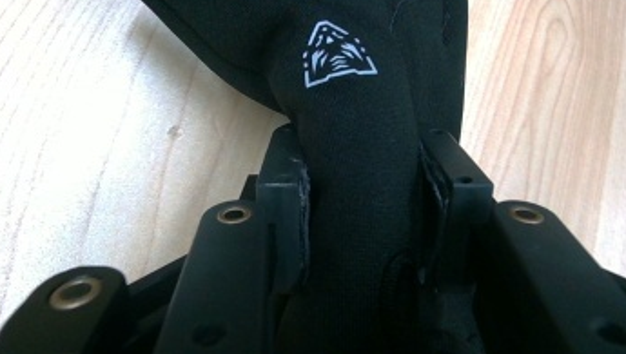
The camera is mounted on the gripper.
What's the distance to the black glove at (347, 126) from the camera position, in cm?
8.7
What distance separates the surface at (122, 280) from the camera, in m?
0.064
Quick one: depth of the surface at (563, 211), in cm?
14.5
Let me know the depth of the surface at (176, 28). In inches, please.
4.0
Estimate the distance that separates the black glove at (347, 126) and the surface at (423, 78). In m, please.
0.037
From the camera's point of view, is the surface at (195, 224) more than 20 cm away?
nope
